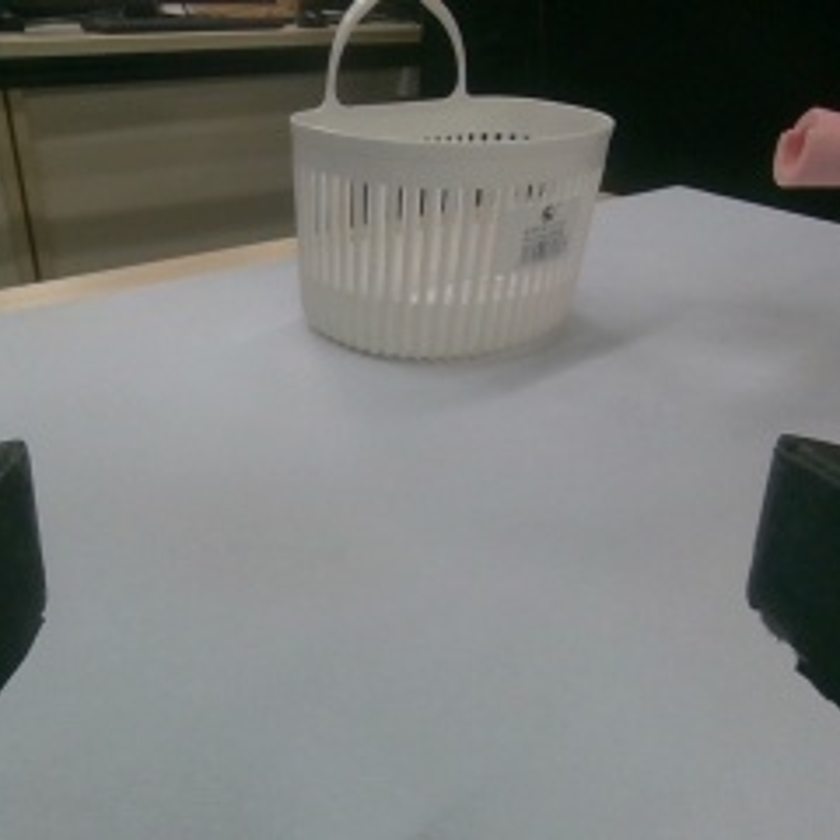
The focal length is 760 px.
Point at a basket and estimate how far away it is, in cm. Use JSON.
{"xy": [446, 183], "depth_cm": 30.9}
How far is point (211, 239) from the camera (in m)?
1.669
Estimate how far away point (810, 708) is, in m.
0.191
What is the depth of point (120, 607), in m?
0.219
